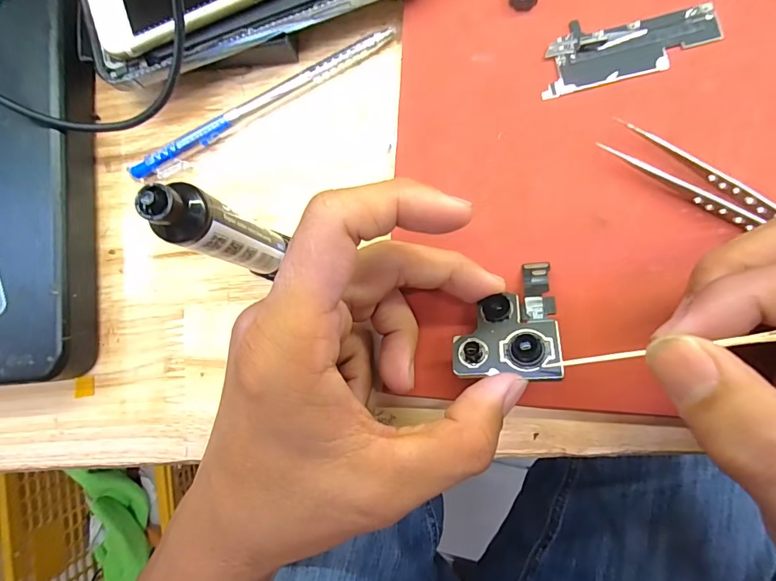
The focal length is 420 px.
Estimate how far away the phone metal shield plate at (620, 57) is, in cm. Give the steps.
Edges: (545, 58), (716, 15)
True span parallel to the image plane ≈ 7.4 cm
Span in the image = √((716 − 545)² + (58 − 15)²) = 176 px
Distance from the camera = focal length × true span / span in the image = 420 × 7.4 / 176 = 17.7 cm
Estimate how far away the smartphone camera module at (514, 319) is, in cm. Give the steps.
Edges: (531, 263), (531, 381)
True span parallel to the image plane ≈ 4.6 cm
Span in the image = 381 − 263 = 118 px
Distance from the camera = focal length × true span / span in the image = 420 × 4.6 / 118 = 16.4 cm
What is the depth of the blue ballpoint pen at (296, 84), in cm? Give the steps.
Edges: (133, 179), (390, 27)
True span parallel to the image plane ≈ 14.0 cm
Span in the image = √((390 − 133)² + (179 − 27)²) = 299 px
Distance from the camera = focal length × true span / span in the image = 420 × 14.0 / 299 = 19.7 cm
